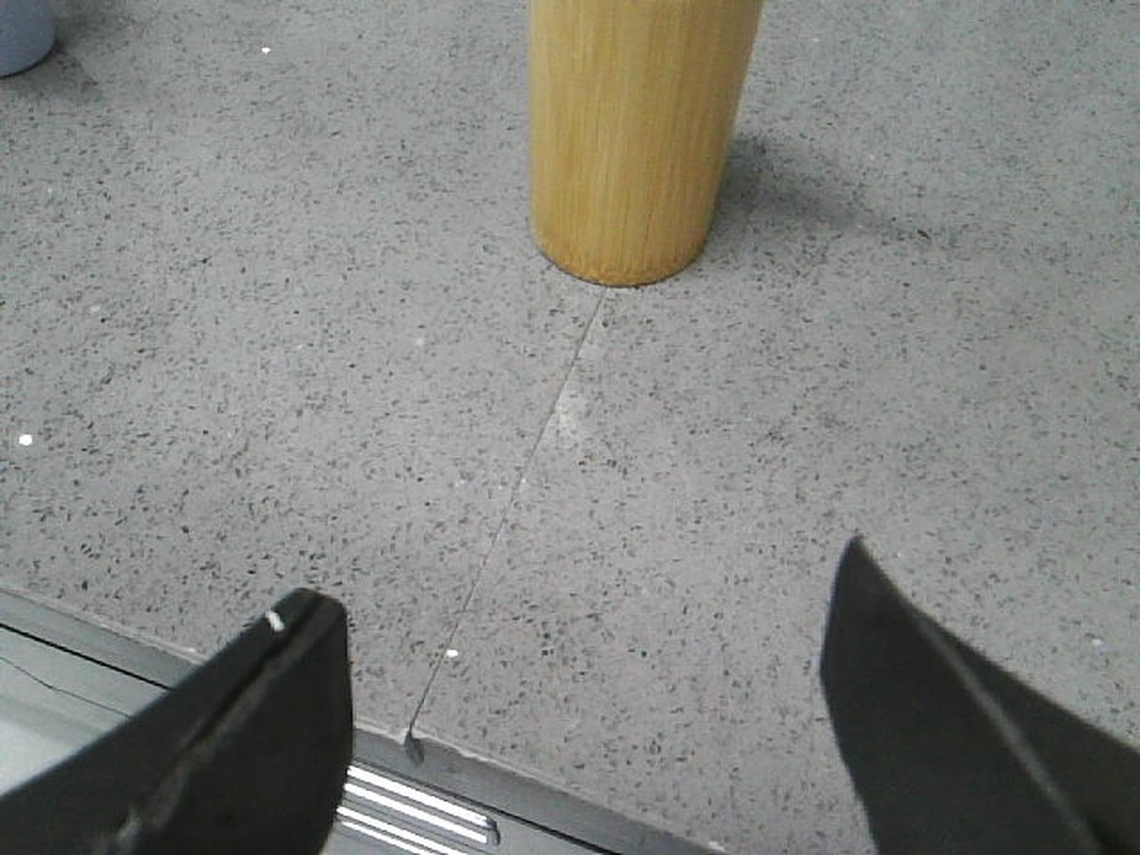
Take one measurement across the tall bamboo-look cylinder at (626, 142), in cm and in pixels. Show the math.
Real size ≈ 7.4 cm
Opposite edges: (531, 142), (727, 142)
Size in pixels = 727 − 531 = 196 px
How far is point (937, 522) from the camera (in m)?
0.314
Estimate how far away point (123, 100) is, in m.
0.436
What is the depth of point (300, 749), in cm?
9.8
